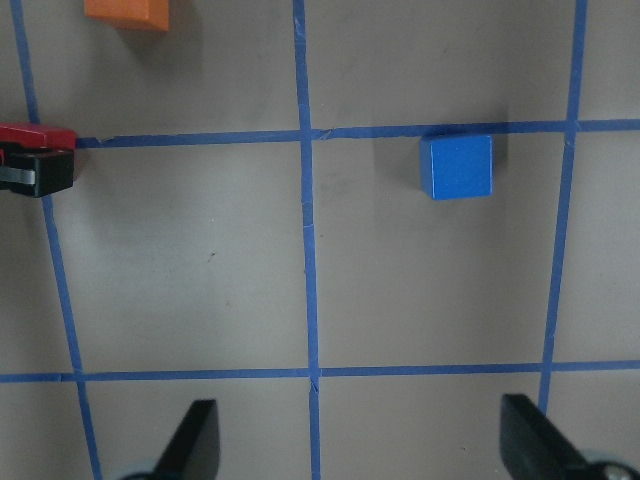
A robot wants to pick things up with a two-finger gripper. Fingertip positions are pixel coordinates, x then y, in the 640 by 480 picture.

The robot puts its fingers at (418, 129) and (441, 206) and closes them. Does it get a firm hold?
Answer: Yes

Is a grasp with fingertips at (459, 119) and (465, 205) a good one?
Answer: Yes

